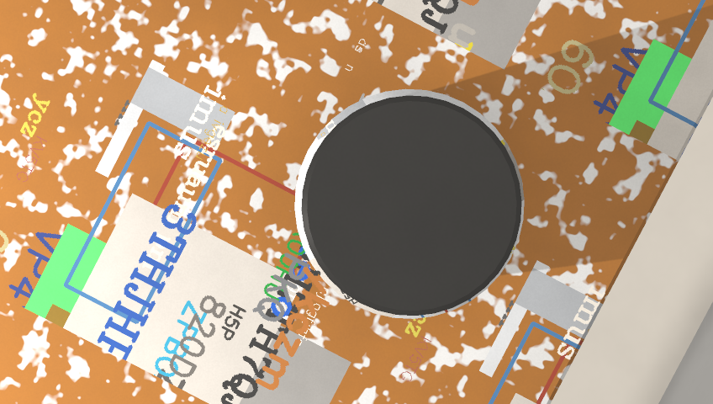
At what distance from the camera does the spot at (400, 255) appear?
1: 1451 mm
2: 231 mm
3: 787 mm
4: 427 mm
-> 4: 427 mm
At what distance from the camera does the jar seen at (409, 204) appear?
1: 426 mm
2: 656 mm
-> 1: 426 mm
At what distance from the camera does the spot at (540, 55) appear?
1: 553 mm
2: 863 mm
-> 1: 553 mm
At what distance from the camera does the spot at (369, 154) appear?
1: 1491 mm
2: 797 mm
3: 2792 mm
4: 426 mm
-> 4: 426 mm
